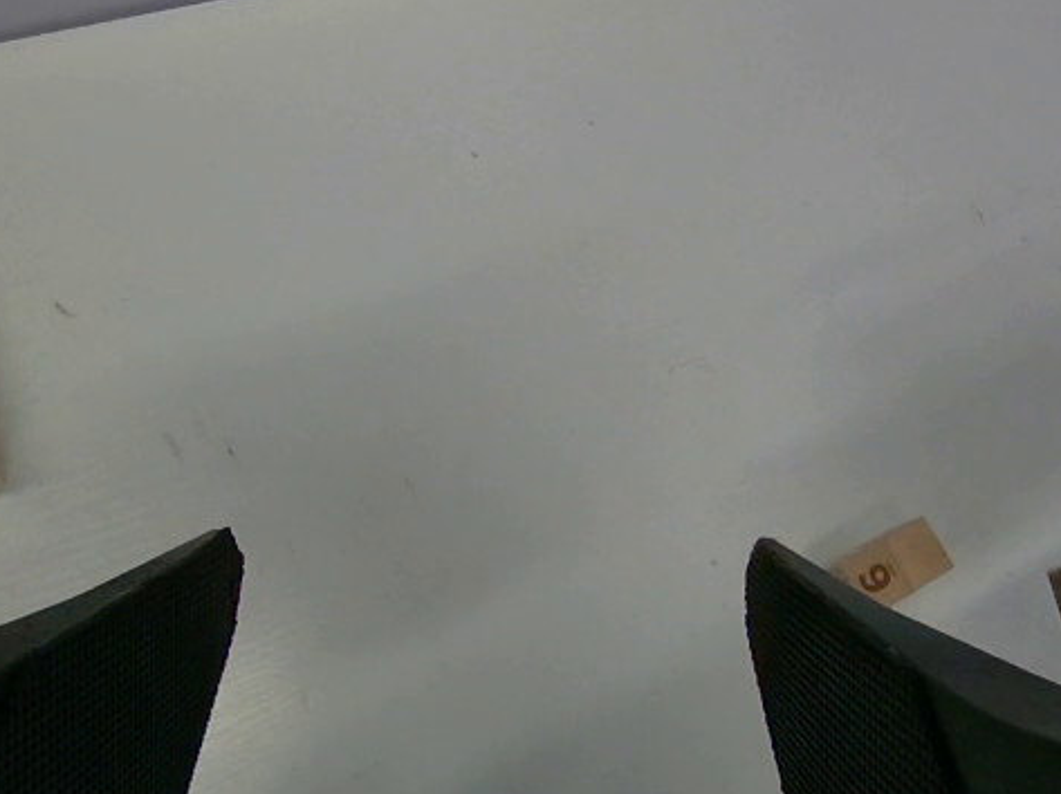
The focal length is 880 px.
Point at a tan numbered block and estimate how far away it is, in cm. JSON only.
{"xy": [896, 564], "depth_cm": 43.6}
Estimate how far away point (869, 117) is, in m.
0.601
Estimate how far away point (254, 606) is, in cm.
40.0
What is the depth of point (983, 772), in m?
0.071
